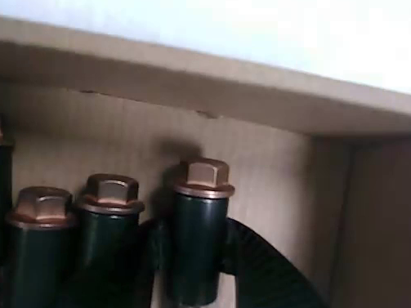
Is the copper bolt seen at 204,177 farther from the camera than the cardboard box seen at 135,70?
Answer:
Yes.
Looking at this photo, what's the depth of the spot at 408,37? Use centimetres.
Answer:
13.5 cm.
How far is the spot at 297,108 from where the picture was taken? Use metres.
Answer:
0.099 m.
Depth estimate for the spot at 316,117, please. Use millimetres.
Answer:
105 mm.
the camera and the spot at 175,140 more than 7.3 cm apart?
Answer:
Yes.
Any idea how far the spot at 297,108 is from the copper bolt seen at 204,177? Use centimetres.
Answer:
3.3 cm.
